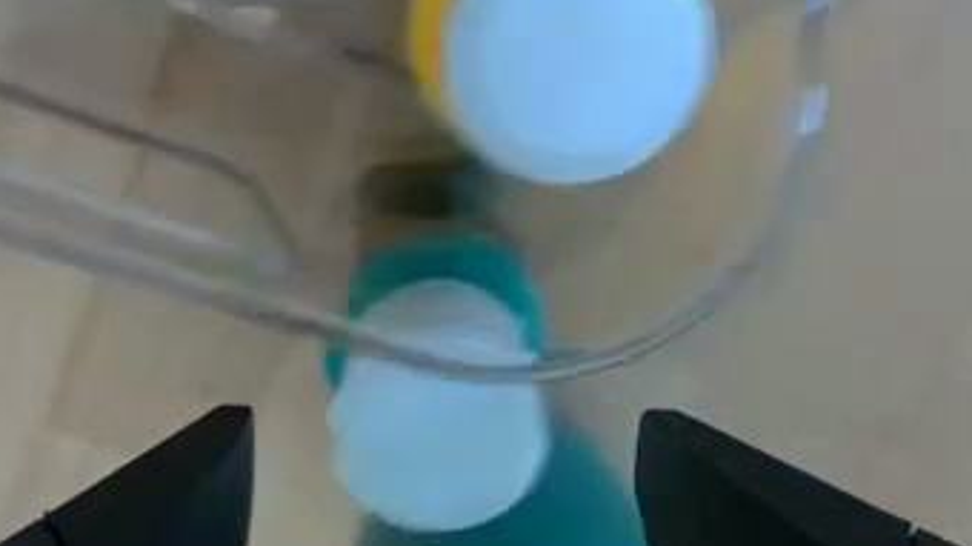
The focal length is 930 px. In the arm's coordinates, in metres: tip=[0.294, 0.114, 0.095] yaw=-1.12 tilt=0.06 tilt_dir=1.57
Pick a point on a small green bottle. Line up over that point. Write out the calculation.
Small green bottle: at (435, 407)
Where the gripper would land: (441, 429)
Gap right in the image ≈ -0.001 m
Gap up in the image ≈ 0.003 m
Image right, in the arm's axes = (cos(yaw), sin(yaw)) = (cos(-1.12), sin(-1.12)) = (0.436, -0.900)
Image up, in the arm's axes = (-sin(yaw), cos(yaw)) = (0.900, 0.436)
Move = gap right · image right + gap up · image up = -0.001 · (0.436, -0.900) + 0.003 · (0.900, 0.436) = (0.002, 0.002) m
New position = tip + move = (0.294, 0.114) + (0.002, 0.002) = (0.296, 0.116) m
Distance to move = √(0.002² + 0.002²) = 0.003 m
Lined up before moving (within 0.02 m)? 0.003 < 0.02, so yes
